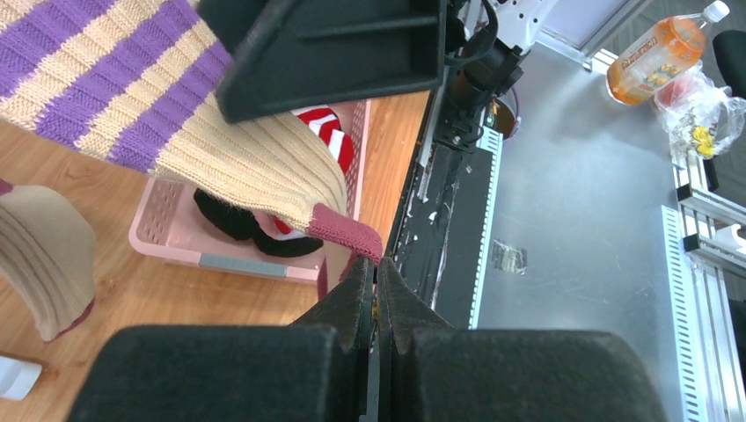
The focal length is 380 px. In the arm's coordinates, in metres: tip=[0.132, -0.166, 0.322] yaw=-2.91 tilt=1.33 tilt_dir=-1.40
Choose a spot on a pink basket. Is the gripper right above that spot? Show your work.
Pink basket: pixel (174, 235)
Spot straight below the gripper: (307, 348)
Error right in the picture: about -0.162 m
Error up in the picture: about 0.112 m
Picture right, in the arm's axes = (cos(yaw), sin(yaw)) = (cos(-2.91), sin(-2.91)) = (-0.973, -0.230)
Picture up, in the arm's axes = (-sin(yaw), cos(yaw)) = (0.230, -0.973)
Move = error right * picture right + error up * picture up = -0.162 * (-0.973, -0.230) + 0.112 * (0.230, -0.973) = (0.183, -0.072) m
New position = tip + move = (0.132, -0.166) + (0.183, -0.072) = (0.315, -0.238) m
Length of the move = sqrt(0.183^2 + (-0.072)^2) = 0.197 m
Lined up (within 0.02 m)? 0.197 >= 0.02, so no
